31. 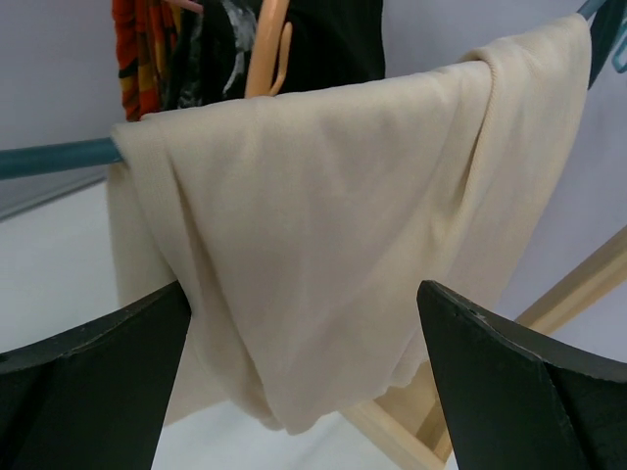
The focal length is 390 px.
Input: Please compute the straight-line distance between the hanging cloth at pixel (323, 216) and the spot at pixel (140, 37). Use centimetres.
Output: 32.4 centimetres
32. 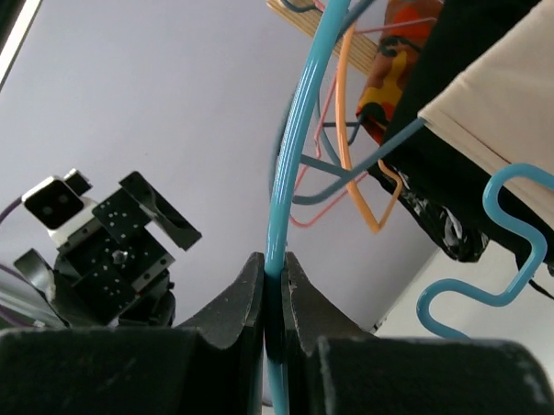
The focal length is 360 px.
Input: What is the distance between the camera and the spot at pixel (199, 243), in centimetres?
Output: 81.4 centimetres
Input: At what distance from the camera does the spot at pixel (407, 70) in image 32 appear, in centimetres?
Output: 50.2 centimetres
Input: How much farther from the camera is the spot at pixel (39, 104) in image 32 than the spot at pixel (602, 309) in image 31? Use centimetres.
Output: 17.5 centimetres
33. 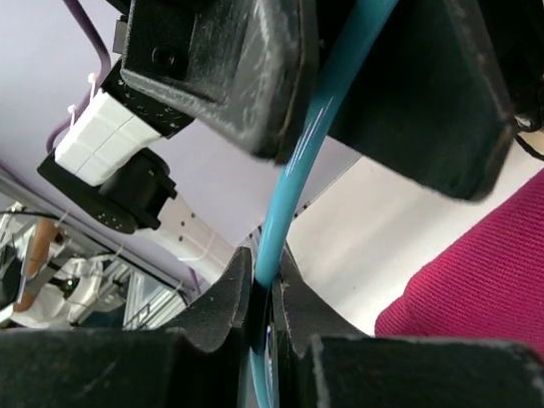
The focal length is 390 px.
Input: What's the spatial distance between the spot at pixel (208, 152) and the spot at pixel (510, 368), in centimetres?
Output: 82.6 centimetres
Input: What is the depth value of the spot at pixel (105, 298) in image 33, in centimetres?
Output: 136.6 centimetres
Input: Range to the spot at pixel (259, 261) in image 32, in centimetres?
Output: 12.2 centimetres
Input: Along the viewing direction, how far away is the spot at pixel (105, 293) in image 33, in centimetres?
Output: 136.6 centimetres
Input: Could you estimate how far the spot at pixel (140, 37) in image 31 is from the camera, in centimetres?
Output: 35.3 centimetres
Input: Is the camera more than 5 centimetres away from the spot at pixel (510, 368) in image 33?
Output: No
